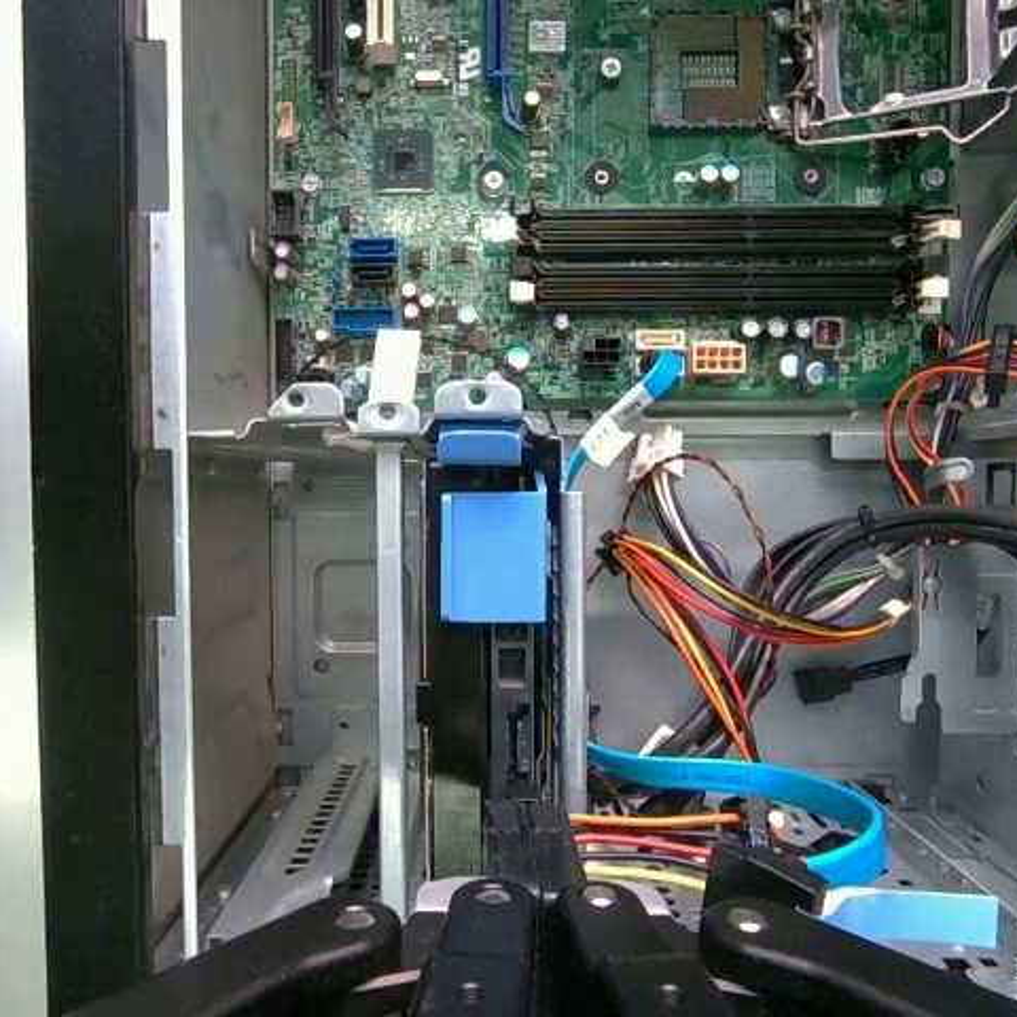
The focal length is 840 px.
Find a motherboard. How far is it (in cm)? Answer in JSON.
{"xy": [568, 189], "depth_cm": 30.3}
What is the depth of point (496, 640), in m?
0.173
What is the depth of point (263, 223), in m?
0.301
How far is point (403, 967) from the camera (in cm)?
10.4
